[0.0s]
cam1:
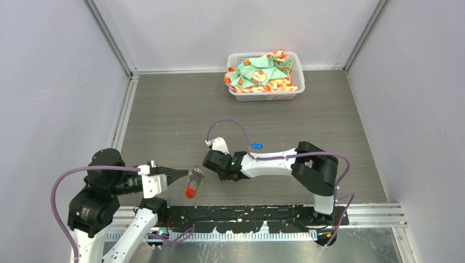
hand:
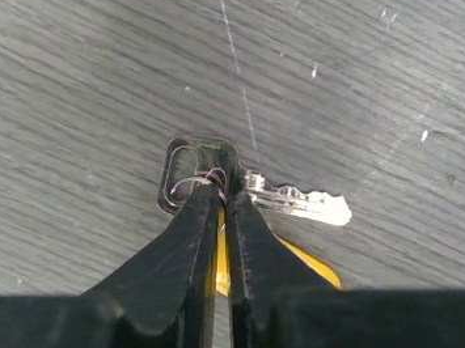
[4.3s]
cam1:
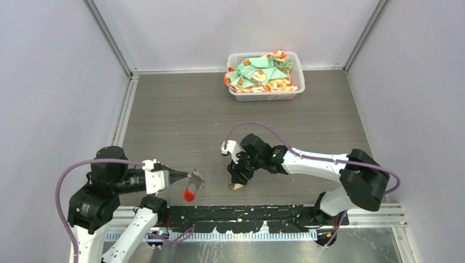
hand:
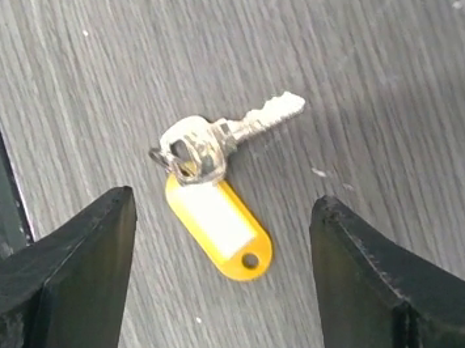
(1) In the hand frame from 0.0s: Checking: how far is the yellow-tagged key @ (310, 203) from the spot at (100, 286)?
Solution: 8.2 cm
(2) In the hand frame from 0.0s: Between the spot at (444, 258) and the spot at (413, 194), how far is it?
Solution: 2.3 cm
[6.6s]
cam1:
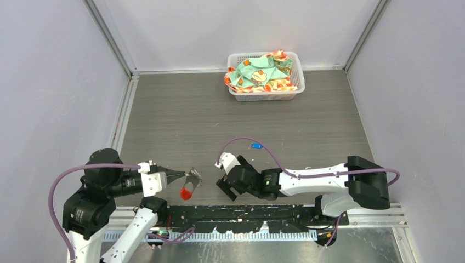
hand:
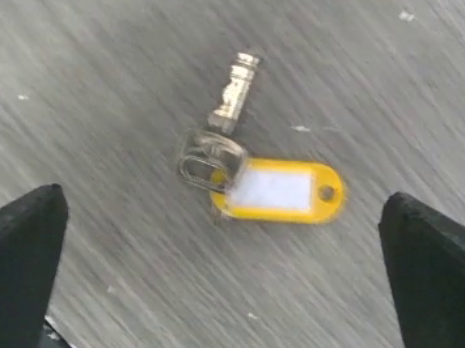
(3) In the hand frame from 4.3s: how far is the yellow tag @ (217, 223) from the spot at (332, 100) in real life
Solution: 6.0 cm
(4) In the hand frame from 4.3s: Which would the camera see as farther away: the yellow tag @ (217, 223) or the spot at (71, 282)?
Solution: The yellow tag @ (217, 223)
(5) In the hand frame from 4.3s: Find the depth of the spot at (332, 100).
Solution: 19.2 cm
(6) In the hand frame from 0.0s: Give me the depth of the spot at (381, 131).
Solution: 15.0 cm
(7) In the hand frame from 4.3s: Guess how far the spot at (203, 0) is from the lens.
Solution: 19.6 cm
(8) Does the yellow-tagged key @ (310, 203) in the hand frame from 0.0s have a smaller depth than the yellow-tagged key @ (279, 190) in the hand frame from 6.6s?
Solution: Yes
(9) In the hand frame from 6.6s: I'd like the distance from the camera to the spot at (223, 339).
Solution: 21.6 cm
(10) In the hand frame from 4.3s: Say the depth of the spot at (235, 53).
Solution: 19.7 cm
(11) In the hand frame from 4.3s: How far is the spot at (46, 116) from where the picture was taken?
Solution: 21.6 cm
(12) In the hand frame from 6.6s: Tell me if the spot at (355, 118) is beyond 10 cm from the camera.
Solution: Yes
